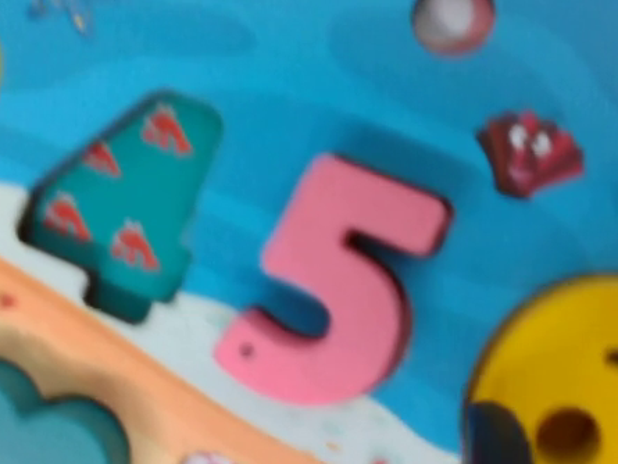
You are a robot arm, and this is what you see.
<question>Give me the range from the camera to point <578, 354>.
A) 134 mm
B) 199 mm</question>
<answer>A</answer>
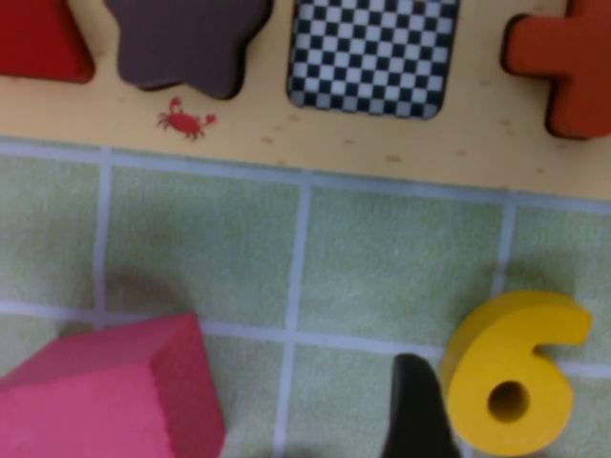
<question>Give me the range from the camera to point <484, 351>.
A) 135 mm
B) 66 mm</question>
<answer>A</answer>
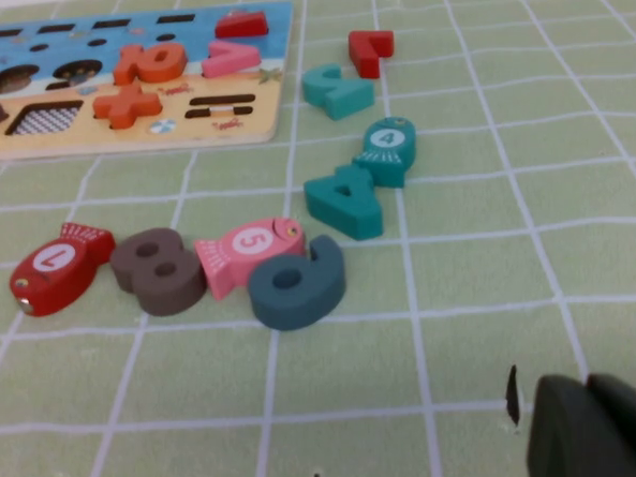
<question>Give me the range from the camera to point <262, 137>.
A) 71 mm
B) 150 mm
C) 320 mm</question>
<answer>C</answer>
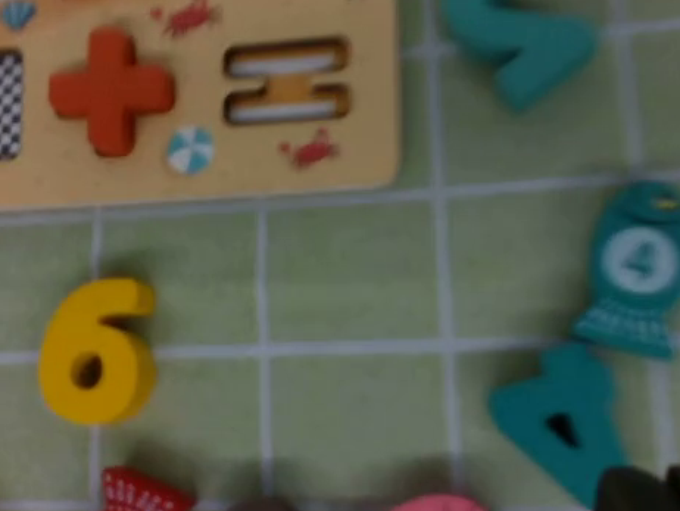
<question>Give me the range from the camera to point <225, 59>.
A) 165 mm
B) 659 mm
C) 262 mm
D) 416 mm</question>
<answer>C</answer>
